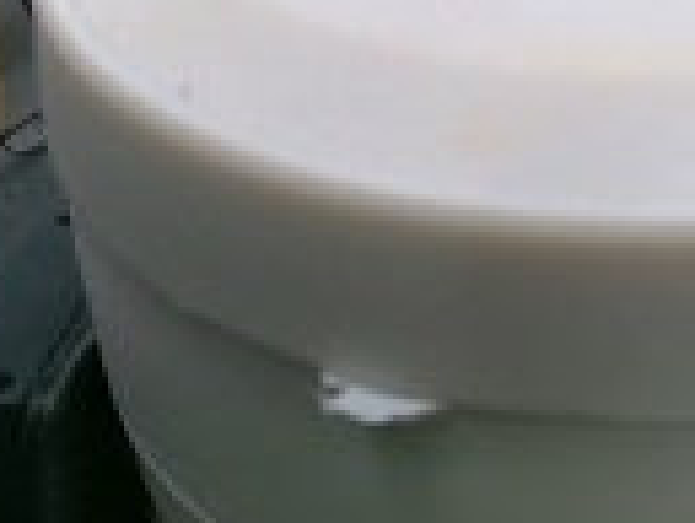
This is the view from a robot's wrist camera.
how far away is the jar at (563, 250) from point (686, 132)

0.009 meters.

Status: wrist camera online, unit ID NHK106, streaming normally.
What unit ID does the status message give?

The unit ID is NHK106.

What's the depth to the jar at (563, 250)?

0.051 meters.

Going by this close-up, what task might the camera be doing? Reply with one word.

Inspecting

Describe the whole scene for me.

A pale, rounded object with a smooth top and a seam around its side fills most of the blurry view. A small, ragged white bit sticks out below the seam. Dark, unclear shapes are visible along the left edge.

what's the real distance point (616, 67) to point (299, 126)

0.016 meters.

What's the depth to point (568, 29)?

0.059 meters.

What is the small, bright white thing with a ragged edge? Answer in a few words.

A torn scrap or chipped bit

